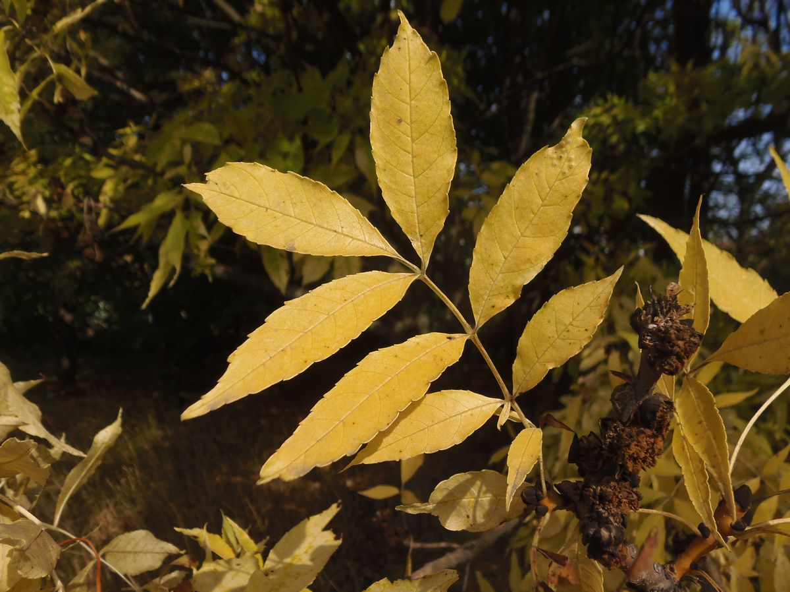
End to end, the yellow leaflet at pixel <413, 138> spans about 7.8 centimeters.
To grasp the yellow leaflet at pixel <413, 138>, the gripper must open about 2.6 centimeters.
